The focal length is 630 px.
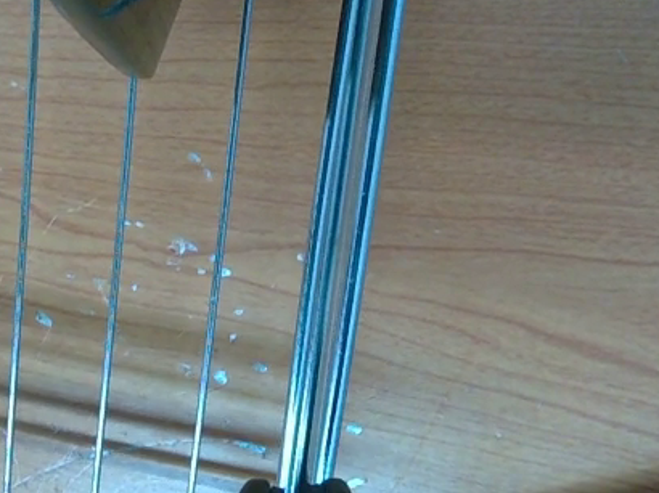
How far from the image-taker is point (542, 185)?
0.587 feet

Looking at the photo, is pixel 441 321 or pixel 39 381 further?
pixel 39 381

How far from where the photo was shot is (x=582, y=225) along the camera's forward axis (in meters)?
0.18

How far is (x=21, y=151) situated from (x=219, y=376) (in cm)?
9.8

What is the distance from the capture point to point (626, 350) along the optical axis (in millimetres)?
179

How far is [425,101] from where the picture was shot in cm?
18.2

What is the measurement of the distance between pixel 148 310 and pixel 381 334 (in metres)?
0.07

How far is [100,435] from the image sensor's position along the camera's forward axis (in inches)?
8.00

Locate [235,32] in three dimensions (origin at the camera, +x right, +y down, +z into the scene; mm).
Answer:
(-28, -63, 188)

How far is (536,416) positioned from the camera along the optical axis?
0.603 feet

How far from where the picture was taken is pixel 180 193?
19.4 cm

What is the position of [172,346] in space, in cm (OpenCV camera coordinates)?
(-5.1, 3.2, 19.9)

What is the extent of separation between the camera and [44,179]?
201mm

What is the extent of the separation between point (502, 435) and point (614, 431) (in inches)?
1.22

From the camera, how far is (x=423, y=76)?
181 millimetres

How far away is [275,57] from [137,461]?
138 millimetres

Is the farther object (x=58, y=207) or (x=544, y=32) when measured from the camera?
(x=58, y=207)

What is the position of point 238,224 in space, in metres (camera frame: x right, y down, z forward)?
(-0.028, -0.007, 0.192)

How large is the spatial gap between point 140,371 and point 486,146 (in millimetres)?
127

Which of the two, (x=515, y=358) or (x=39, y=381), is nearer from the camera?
(x=515, y=358)

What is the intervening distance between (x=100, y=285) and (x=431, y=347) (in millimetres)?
107
